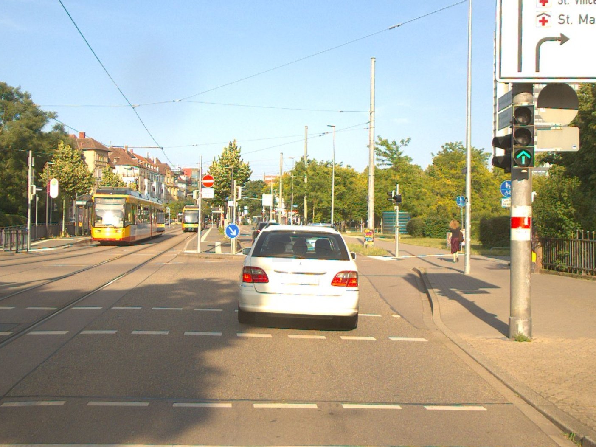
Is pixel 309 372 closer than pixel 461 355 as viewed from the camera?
Yes

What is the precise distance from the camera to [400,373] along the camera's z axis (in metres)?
7.21

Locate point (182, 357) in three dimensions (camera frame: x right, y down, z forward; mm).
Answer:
(-1285, 1422, 7613)

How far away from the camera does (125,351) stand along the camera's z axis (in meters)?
7.83

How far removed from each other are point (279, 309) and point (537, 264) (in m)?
14.2

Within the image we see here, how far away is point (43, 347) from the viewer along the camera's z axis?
797 centimetres

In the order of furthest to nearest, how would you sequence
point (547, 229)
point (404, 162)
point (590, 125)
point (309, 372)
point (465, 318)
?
point (404, 162) > point (590, 125) > point (547, 229) > point (465, 318) > point (309, 372)

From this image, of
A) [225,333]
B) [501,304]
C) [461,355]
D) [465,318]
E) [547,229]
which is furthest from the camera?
[547,229]

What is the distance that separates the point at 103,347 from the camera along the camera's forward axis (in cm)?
797

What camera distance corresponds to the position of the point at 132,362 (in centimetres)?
728

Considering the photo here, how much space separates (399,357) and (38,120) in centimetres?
6205

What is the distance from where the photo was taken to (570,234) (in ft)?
63.5

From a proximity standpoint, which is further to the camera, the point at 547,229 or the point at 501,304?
the point at 547,229

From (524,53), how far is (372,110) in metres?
33.2

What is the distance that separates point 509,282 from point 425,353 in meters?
9.92

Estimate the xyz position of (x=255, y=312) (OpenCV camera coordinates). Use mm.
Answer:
(-564, 1123, 9087)

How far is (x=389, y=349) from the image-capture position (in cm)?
851

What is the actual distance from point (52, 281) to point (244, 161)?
100 feet

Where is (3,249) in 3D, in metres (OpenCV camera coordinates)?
(-13.56, 1.17, 31.00)

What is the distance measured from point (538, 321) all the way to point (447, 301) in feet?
8.91

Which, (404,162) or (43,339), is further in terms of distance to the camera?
(404,162)

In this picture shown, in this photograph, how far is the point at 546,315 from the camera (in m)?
11.6

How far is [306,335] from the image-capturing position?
945 cm
